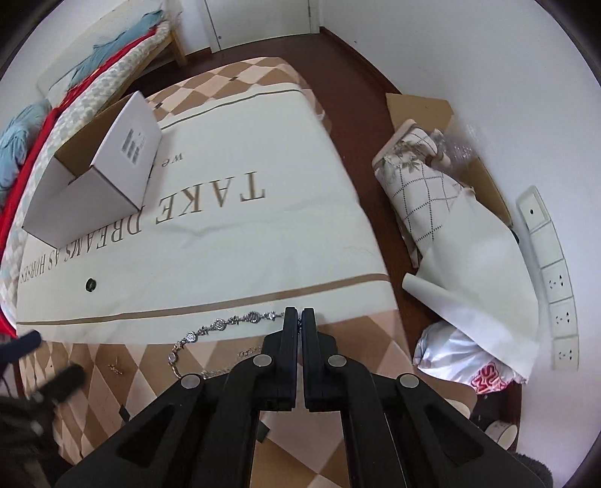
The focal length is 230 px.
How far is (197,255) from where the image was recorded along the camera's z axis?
15.5cm

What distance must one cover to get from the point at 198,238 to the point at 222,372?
0.096 m

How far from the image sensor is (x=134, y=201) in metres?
0.166

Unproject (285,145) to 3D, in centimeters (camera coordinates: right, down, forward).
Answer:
(-1.2, -9.5, 18.6)

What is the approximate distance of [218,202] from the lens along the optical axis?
170 millimetres

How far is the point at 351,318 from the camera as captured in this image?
13.3 centimetres

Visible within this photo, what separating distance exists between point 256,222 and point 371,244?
0.081m

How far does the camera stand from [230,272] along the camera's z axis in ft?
0.489

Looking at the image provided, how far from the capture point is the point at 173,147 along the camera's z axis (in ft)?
0.665

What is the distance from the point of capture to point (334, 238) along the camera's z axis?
0.152 m

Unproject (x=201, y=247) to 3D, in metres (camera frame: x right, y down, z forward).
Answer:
(-0.071, -0.005, 0.157)

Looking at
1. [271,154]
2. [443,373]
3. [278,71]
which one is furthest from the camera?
[443,373]

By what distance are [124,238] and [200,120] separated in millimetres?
153

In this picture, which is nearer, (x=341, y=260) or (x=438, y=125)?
(x=341, y=260)

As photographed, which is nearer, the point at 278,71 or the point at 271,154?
the point at 271,154

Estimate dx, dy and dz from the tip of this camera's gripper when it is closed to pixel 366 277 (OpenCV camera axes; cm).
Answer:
(4.1, -2.3, 1.2)

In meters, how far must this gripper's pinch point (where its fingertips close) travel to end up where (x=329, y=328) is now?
0.019

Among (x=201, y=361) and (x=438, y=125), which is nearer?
(x=201, y=361)

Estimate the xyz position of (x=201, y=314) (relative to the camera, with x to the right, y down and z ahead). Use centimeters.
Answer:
(-6.5, 3.9, 14.1)

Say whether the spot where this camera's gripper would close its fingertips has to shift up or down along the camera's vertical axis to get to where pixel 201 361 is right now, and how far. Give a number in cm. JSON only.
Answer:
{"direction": "down", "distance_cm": 3.2}

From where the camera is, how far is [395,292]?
1.801 ft

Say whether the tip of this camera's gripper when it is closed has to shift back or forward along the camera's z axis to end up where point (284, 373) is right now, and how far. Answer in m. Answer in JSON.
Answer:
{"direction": "back", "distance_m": 0.052}

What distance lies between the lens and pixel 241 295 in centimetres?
14.3

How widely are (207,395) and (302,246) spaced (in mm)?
108

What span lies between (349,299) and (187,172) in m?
0.175

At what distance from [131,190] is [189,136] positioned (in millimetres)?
90

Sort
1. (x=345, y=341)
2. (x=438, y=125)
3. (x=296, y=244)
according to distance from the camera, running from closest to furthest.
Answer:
(x=345, y=341)
(x=296, y=244)
(x=438, y=125)
